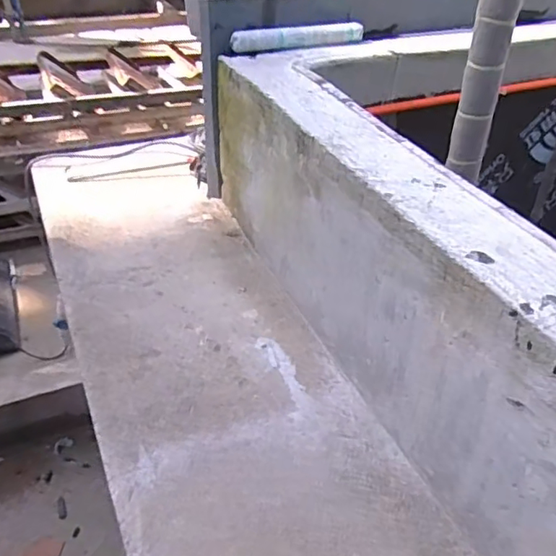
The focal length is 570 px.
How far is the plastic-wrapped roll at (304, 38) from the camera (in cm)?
140.4
